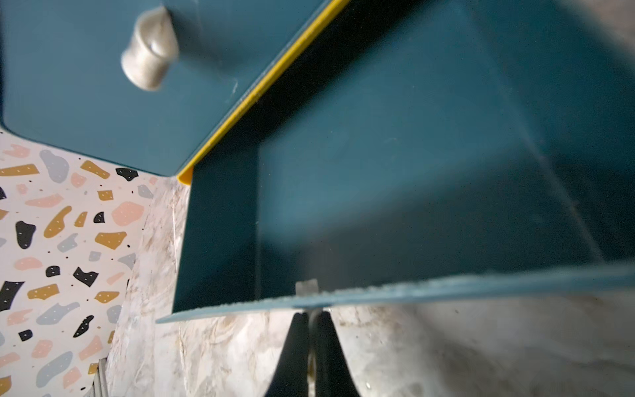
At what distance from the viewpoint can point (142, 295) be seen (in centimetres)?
40.7

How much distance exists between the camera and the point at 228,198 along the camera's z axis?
159 millimetres

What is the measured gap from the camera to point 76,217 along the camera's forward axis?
0.491 meters

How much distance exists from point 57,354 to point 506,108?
2.608 ft

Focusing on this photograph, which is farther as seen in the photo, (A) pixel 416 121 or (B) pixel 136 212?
(B) pixel 136 212

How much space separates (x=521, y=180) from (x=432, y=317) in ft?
0.206

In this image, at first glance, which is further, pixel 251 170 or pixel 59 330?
pixel 59 330

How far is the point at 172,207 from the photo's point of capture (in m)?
0.407

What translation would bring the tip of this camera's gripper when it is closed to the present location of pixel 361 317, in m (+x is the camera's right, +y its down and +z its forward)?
(0.026, 0.010, 0.026)

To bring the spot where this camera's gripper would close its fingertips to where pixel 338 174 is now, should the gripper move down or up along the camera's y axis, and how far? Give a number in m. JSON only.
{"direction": "up", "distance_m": 0.062}

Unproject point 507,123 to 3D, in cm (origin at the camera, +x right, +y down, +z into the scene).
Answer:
(6.6, -2.3, 7.5)

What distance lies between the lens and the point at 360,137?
115 millimetres

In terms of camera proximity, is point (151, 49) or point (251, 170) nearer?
point (151, 49)

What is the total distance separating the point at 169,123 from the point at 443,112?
125mm

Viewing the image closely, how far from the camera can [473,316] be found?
9.0 cm

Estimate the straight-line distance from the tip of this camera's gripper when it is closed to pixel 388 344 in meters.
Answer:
0.042

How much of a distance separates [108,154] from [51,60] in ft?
0.173

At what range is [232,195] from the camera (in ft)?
0.527

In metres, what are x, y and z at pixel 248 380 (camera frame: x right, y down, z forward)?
(-0.049, 0.130, 0.169)

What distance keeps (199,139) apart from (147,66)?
0.194 feet

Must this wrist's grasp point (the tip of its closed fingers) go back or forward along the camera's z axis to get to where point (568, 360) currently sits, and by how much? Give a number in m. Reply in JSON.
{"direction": "back", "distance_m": 0.023}

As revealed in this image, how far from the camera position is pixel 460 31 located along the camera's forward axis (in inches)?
3.53

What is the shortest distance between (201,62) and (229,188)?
0.287 ft

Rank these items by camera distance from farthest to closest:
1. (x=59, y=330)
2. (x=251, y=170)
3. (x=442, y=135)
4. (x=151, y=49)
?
(x=59, y=330), (x=251, y=170), (x=442, y=135), (x=151, y=49)

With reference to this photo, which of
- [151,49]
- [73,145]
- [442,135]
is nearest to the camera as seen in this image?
[151,49]

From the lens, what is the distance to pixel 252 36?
0.079 metres

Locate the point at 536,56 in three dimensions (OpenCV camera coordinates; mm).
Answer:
(70, -41, 69)
